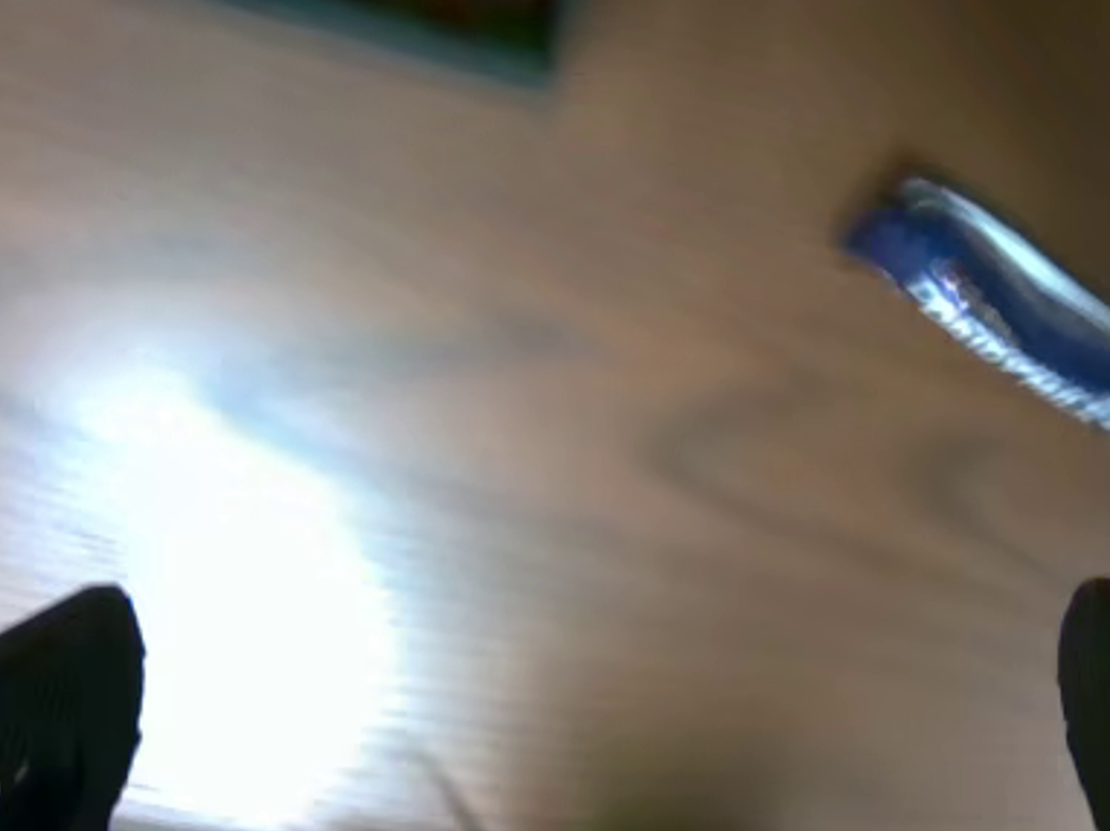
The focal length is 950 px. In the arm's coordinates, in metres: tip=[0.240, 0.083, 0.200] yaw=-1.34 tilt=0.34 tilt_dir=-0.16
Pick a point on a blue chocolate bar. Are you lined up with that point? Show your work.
Blue chocolate bar: at (995, 294)
Spot straight below the gripper: (498, 342)
Error right in the image ~ 0.156 m
Error up in the image ~ 0.017 m
Image right, in the arm's axes = (cos(yaw), sin(yaw)) = (cos(-1.34), sin(-1.34)) = (0.229, -0.973)
Image up, in the arm's axes = (-sin(yaw), cos(yaw)) = (0.973, 0.229)
Move = error right * image right + error up * image up = 0.156 * (0.229, -0.973) + 0.017 * (0.973, 0.229) = (0.052, -0.148) m
New position = tip + move = (0.240, 0.083) + (0.052, -0.148) = (0.292, -0.065) m
Distance to move = sqrt(0.052**2 + (-0.148)**2) = 0.157 m
Lined up (within 0.02 m)? 0.157 >= 0.02, so no
